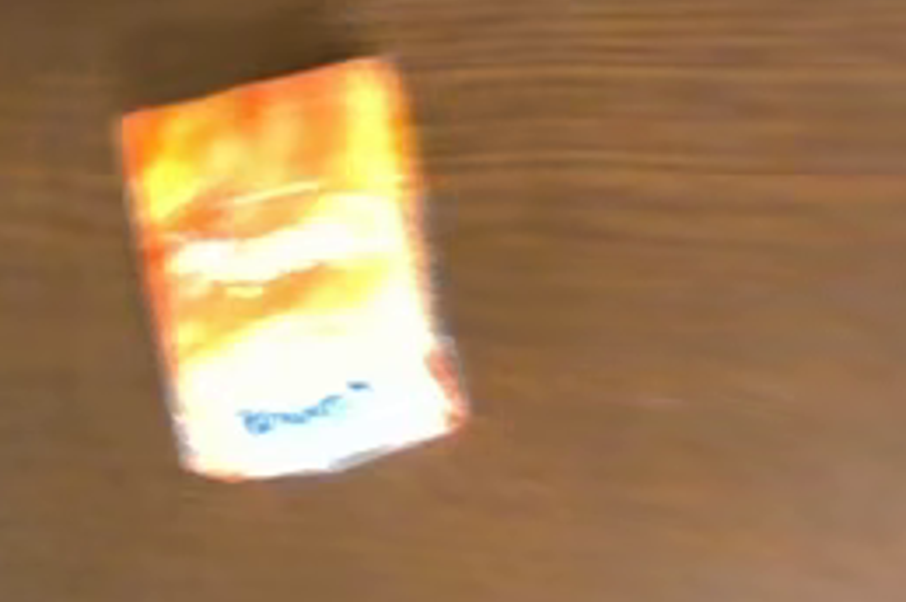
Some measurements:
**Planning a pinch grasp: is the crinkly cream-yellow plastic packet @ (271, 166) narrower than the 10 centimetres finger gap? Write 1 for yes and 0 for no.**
1

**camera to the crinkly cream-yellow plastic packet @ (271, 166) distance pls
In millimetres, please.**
219 millimetres.

